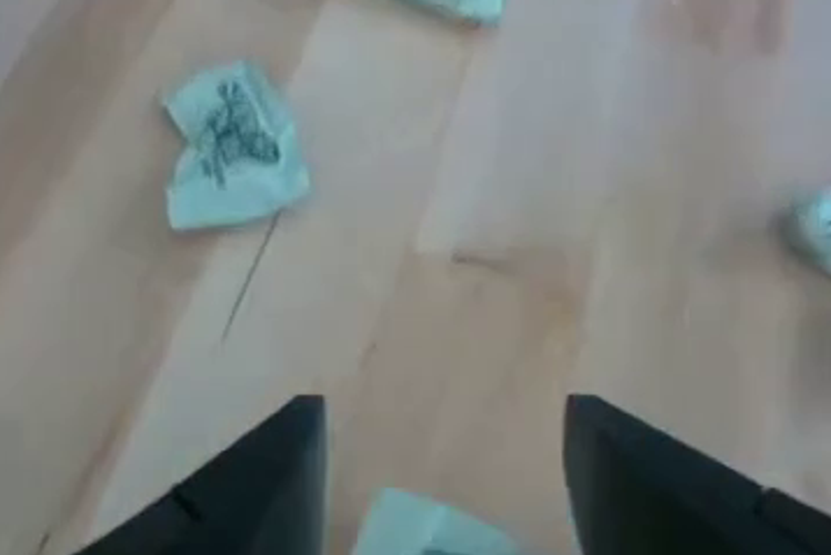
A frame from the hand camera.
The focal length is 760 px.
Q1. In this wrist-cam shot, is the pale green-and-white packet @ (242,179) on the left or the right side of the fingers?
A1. Left, I think.

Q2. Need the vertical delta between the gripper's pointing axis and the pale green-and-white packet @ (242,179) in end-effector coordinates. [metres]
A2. Just 0.021 meters up.

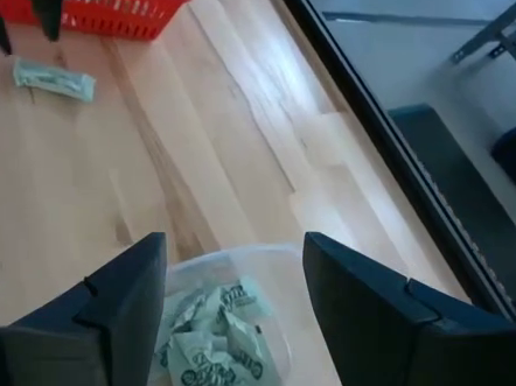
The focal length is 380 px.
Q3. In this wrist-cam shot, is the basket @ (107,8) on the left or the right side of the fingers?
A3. Left, I think.

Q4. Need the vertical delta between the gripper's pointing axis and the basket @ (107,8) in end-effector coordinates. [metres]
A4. Just 0.082 meters up.

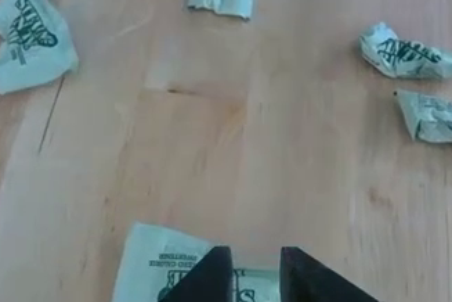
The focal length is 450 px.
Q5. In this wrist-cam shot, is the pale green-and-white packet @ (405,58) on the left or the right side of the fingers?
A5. Right, I think.

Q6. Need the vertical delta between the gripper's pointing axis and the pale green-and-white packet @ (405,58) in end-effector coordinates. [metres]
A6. Just 0.043 meters up.

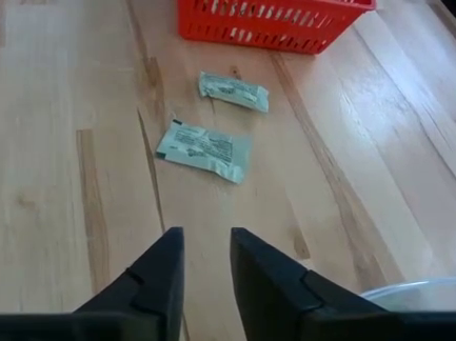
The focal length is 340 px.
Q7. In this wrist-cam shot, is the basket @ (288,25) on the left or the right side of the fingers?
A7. Right, I think.

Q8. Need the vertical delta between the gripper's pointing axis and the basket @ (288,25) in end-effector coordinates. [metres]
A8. Just 0.080 meters up.

